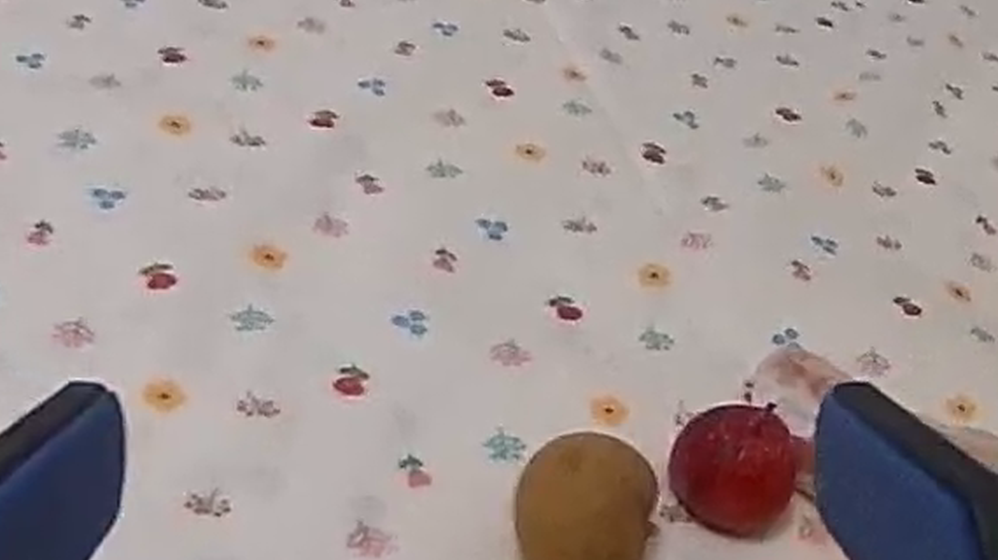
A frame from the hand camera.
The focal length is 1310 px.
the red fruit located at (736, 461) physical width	25 mm
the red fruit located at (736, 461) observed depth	234 mm
